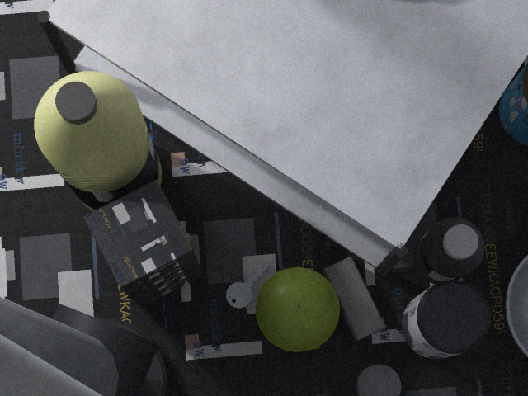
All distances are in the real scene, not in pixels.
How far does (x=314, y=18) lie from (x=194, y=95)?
0.412 feet

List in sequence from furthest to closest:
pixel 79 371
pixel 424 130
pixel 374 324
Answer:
1. pixel 374 324
2. pixel 424 130
3. pixel 79 371

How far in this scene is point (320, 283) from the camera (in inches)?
46.67

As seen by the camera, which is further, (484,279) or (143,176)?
(484,279)

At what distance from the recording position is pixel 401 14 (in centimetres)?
111.3

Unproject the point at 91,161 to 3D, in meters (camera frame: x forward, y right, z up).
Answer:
(1.012, -0.137, 0.029)

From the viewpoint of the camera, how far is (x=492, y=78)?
1104mm

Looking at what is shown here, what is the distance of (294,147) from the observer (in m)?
1.093

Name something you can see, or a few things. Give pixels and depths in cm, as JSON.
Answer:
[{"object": "block", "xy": [354, 299], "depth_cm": 121.4}, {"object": "can", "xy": [446, 319], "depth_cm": 112.1}]

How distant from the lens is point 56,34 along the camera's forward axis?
1.151 meters

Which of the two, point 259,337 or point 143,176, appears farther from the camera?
point 259,337

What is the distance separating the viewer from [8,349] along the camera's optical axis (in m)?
0.519

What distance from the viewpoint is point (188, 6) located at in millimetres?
1112

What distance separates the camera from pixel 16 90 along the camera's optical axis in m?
1.276

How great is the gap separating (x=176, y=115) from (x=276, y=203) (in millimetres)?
133

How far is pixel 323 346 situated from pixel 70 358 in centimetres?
40.2

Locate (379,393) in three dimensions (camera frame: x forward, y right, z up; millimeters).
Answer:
(1202, 109, -185)

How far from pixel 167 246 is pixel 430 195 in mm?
230
